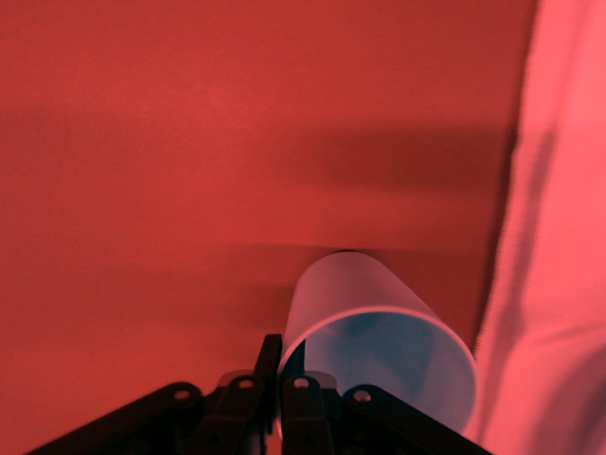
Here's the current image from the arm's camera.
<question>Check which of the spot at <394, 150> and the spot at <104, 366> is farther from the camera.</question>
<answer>the spot at <104, 366></answer>
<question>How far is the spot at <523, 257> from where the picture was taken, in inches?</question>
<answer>7.7 inches</answer>
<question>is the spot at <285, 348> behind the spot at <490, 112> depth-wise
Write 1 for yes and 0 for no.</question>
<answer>0</answer>
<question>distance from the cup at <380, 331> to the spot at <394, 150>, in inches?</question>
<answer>3.9 inches</answer>
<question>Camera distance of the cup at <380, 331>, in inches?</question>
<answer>8.1 inches</answer>
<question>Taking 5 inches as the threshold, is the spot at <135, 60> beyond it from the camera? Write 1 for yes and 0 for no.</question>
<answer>1</answer>
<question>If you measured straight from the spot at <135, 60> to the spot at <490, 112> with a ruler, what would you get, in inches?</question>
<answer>7.0 inches</answer>
